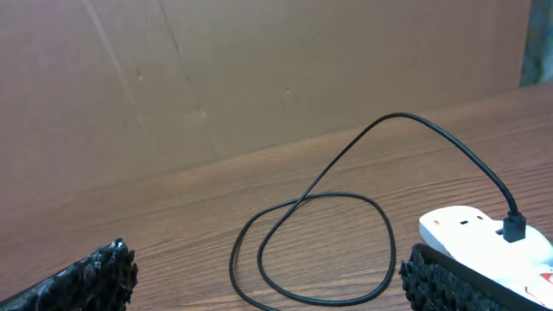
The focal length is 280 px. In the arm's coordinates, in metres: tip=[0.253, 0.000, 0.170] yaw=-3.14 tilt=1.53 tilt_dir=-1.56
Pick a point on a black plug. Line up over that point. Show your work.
Black plug: at (514, 226)
Where the gripper would land: below the picture
Gap right in the picture ≈ 0.157 m
Gap up in the picture ≈ 0.095 m
Picture right, in the arm's axes = (cos(yaw), sin(yaw)) = (cos(-3.14), sin(-3.14)) = (-1.000, -0.002)
Picture up, in the arm's axes = (-sin(yaw), cos(yaw)) = (0.002, -1.000)
Move = gap right × picture right + gap up × picture up = 0.157 × (-1.000, -0.002) + 0.095 × (0.002, -1.000) = (-0.157, -0.095) m
Goal = tip + move = (0.253, 0.000) + (-0.157, -0.095) = (0.096, -0.095) m
Distance to move = √((-0.157)² + (-0.095)²) = 0.184 m
Lined up before the move (within 0.02 m)? 0.184 ≥ 0.02, so no
